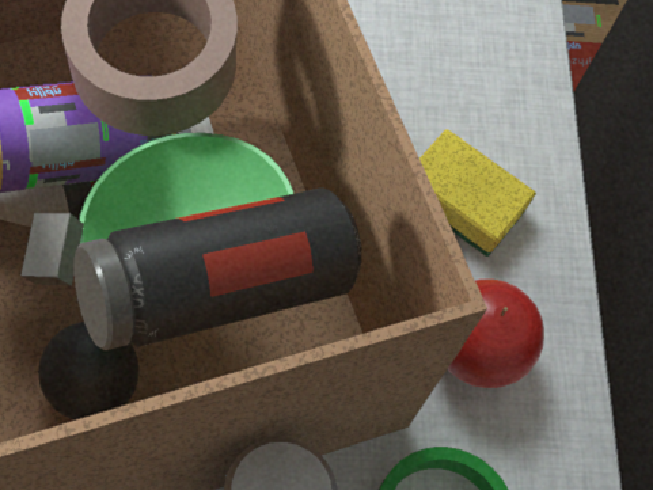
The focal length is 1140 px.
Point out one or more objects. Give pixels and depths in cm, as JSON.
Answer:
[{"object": "sponge", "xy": [474, 192], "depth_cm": 86.6}, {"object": "jar", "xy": [216, 268], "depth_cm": 59.9}]

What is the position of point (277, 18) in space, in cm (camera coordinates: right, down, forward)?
(-3.5, -16.5, 82.5)

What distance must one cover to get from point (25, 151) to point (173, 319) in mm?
180

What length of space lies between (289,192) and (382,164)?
0.06 metres

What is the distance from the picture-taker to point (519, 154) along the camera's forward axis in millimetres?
922

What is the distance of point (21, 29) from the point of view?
2.937 feet

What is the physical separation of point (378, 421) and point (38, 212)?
0.901 ft

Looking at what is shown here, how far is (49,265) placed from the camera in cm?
67.9

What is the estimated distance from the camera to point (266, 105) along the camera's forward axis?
90.9 cm

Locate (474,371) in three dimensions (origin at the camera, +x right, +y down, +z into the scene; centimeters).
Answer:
(10.0, 8.6, 78.6)

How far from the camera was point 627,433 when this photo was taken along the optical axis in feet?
4.29

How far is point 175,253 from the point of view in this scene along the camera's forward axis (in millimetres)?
593

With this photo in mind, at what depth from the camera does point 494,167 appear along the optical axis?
87.8 cm

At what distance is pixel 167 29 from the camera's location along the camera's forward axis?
3.046ft
